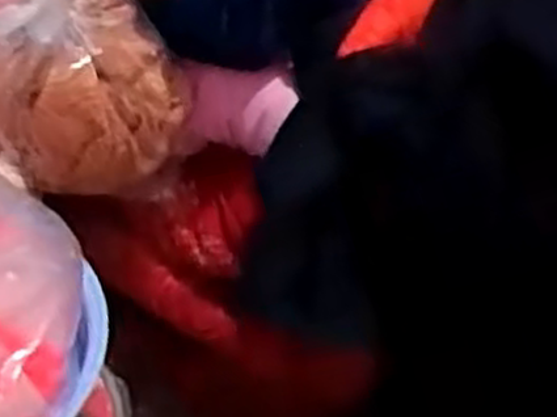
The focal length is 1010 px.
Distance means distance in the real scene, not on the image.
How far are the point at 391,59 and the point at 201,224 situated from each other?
261 millimetres

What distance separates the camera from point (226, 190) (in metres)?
0.934

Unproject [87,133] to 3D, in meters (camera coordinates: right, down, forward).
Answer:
(-0.155, -0.061, 0.816)

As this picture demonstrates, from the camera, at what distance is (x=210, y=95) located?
893 mm

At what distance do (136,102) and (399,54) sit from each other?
220 mm

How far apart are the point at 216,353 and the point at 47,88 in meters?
0.362

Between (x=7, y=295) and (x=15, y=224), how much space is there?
7.0 cm

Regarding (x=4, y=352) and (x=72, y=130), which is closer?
(x=4, y=352)

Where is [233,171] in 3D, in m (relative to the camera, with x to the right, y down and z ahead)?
(-0.041, -0.034, 0.927)

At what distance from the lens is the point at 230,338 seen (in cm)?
102.0

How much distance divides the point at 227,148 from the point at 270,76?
0.091 m

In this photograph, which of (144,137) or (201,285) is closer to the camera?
(144,137)

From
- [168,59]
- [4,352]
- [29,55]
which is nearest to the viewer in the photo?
[4,352]

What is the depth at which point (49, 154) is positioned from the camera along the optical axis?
0.828 meters

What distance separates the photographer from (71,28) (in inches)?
30.88

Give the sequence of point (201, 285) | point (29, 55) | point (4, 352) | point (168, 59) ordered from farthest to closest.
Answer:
point (201, 285)
point (168, 59)
point (29, 55)
point (4, 352)

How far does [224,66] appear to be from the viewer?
2.888ft

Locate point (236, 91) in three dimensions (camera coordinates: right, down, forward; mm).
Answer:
(-37, -103, 883)

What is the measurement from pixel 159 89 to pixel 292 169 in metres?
0.140

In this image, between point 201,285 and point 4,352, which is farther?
point 201,285

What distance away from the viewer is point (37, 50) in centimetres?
77.5

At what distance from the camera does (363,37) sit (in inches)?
31.45

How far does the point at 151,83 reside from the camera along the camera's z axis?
84.9cm
